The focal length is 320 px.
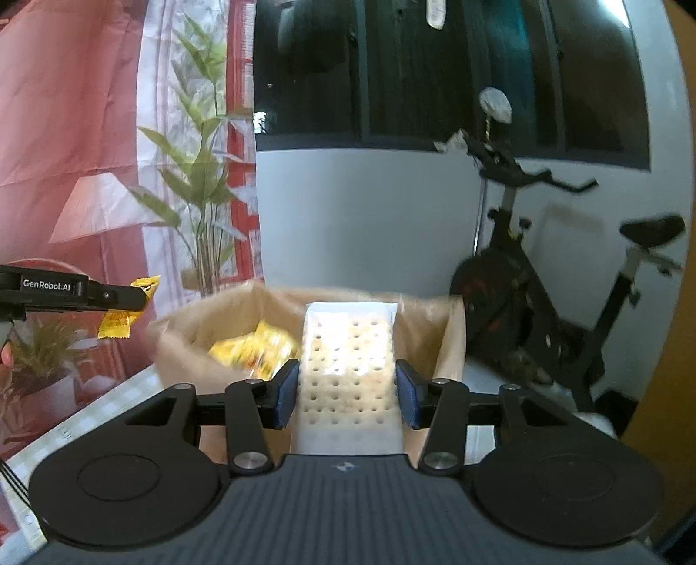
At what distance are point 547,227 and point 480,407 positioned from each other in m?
1.463

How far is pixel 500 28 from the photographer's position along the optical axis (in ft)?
4.260

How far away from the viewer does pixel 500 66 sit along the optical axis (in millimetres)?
1408

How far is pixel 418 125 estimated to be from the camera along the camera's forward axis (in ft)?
4.843

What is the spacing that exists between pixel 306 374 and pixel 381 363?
0.031 metres

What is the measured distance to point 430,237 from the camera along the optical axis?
1.506m

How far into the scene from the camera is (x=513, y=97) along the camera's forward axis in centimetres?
139.8

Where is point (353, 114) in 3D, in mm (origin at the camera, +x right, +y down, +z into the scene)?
(41, -812, 1369)

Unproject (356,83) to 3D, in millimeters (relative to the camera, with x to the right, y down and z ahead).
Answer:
(53, -957, 1308)

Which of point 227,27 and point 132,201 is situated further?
point 227,27

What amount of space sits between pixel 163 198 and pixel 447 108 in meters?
1.504

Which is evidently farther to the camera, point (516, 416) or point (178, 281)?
point (178, 281)

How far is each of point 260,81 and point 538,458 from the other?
1.511 m

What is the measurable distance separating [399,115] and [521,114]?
69.1 centimetres

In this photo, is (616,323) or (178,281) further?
(616,323)

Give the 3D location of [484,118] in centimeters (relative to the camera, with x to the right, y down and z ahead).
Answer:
(75.6, -91.9, 147.8)

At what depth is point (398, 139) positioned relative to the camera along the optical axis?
1.426m

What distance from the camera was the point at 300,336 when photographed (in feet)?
1.419

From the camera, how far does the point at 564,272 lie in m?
1.165

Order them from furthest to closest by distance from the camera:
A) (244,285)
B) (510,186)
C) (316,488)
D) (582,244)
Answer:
(582,244) > (510,186) > (244,285) > (316,488)

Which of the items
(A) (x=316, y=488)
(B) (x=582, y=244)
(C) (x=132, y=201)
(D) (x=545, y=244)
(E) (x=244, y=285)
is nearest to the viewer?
(A) (x=316, y=488)

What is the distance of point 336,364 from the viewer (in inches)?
5.19

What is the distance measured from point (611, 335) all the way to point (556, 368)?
11.79 inches
